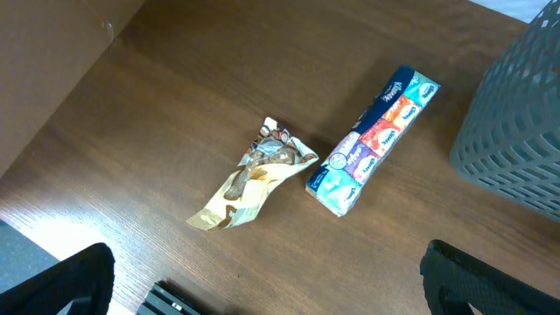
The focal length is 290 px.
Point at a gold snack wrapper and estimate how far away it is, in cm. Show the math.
Position in the image: (278, 157)
Edges: (222, 227), (293, 136)
Span in the image = sqrt((293 - 222)^2 + (227 - 136)^2) = 115 px
Actual span: about 17.5 cm
Distance = focal length * actual span / span in the image = 290 * 17.5 / 115 = 44.1 cm
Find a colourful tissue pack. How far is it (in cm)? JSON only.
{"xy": [337, 182], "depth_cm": 41.8}
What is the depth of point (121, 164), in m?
0.50
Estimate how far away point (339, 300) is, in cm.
43.2
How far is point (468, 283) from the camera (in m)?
0.07
